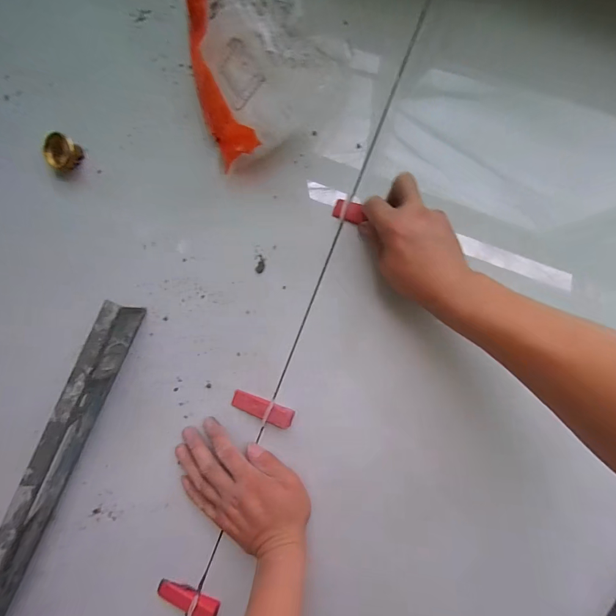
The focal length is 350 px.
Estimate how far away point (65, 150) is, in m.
0.404
